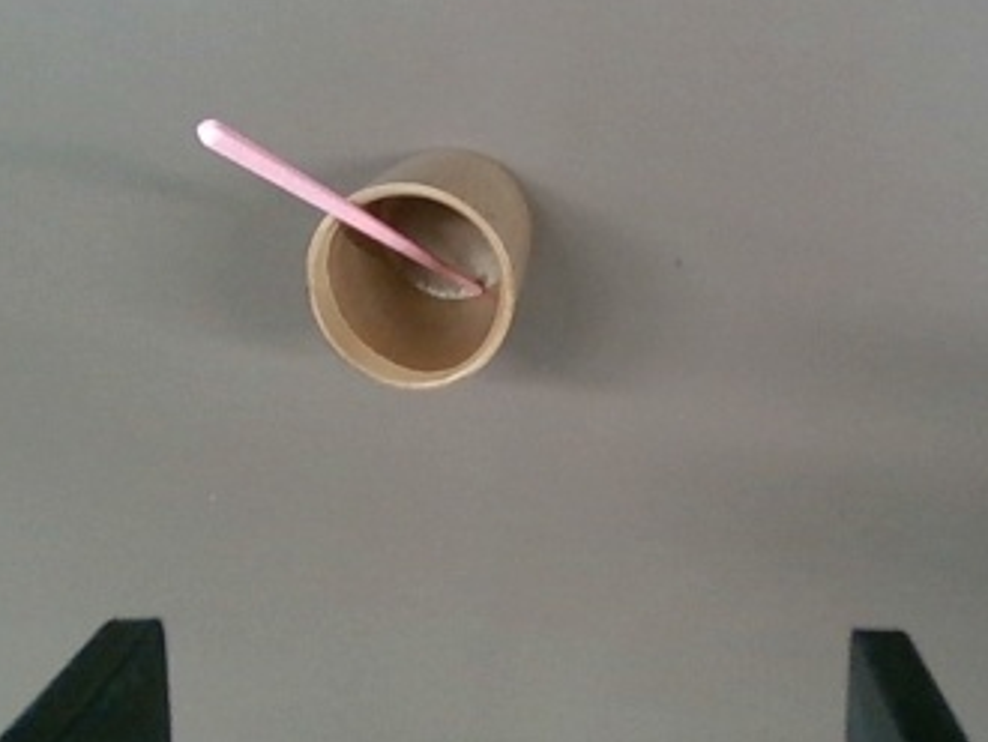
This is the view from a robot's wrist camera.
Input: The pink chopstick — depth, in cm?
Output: About 35.9 cm
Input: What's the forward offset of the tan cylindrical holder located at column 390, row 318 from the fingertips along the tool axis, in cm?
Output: About 34.2 cm
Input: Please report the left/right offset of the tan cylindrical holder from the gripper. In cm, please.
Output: 7.5 cm left
